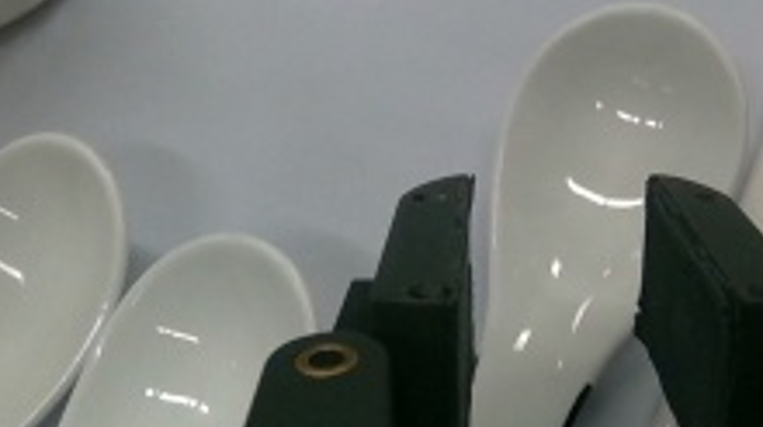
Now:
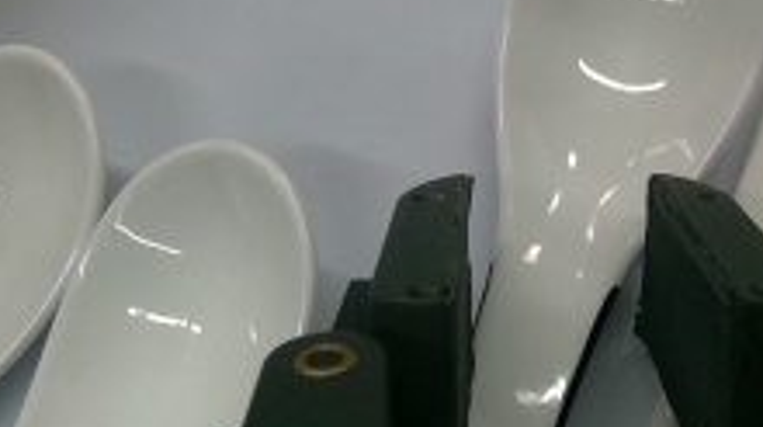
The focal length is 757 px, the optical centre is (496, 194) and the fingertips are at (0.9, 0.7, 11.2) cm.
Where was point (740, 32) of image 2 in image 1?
[713, 155]
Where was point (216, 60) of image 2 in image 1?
[234, 150]
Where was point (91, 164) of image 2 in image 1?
[116, 251]
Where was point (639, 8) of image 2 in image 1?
[624, 131]
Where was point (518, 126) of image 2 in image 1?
[511, 233]
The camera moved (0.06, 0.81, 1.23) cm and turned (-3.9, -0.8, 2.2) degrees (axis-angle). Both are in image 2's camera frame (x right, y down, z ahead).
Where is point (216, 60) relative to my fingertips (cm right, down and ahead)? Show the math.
Match in image 1: (234, 150)
Lens distortion: small
Without the rotation = (234, 150) rotated by (3.9, 0.8, -2.2) degrees = (242, 108)
Parallax in y = 108 - 60 = 48 px
Pixels from centre = 108 - 194 = -86 px
Depth = (focal length × move down - pixels from centre × move ahead) / parallax = (757 × 0.81 - (-86) × 1.23) / 48 = (613.17 - (-105.78)) / 48 = 718.95 / 48 = 15.0 cm
Right of the camera = (x - centre x) × depth / focal length = (216 - 496) × 15.0 / 757 = -5.5 cm
Down from the camera = (y - centre y) × depth / focal length = (60 - 194) × 15.0 / 757 = -2.7 cm
From the fingertips = (right, down, depth) - fingertips = (-5.5, -2.7, 15.0) - (0.9, 0.7, 11.2) = (-6.4, -3.4, 3.8) cm
Between the fingers? no
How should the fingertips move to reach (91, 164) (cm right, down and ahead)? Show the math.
Match in image 1: (116, 251)
Lens distortion: small
Without the rotation = (116, 251) rotated by (3.9, 0.8, -2.2) degrees = (132, 213)
Parallax in y = 213 - 164 = 49 px
Pixels from centre = 213 - 194 = 19 px
Depth = (focal length × move down - pixels from centre × move ahead) / parallax = (757 × 0.81 - 19 × 1.23) / 49 = (613.17 - 23.37) / 49 = 589.8 / 49 = 12.0 cm
Right of the camera = (x - centre x) × depth / focal length = (91 - 496) × 12.0 / 757 = -6.4 cm
Down from the camera = (y - centre y) × depth / focal length = (164 - 194) × 12.0 / 757 = -0.5 cm
From the fingertips = (right, down, depth) - fingertips = (-6.4, -0.5, 12.0) - (0.9, 0.7, 11.2) = (-7.3, -1.2, 0.8) cm
Between the fingers? no
